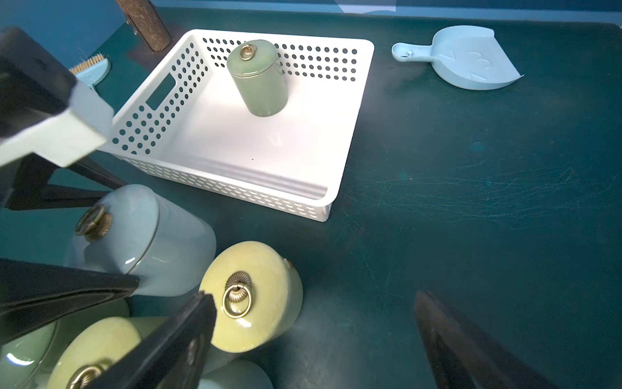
<question>Need to align with the green canister: what's my horizontal and vertical correction in meters?</question>
<answer>0.081 m left; 0.074 m up.</answer>
<question>What distance is the green canister from the camera at in meters?</question>
<answer>0.333 m.</answer>
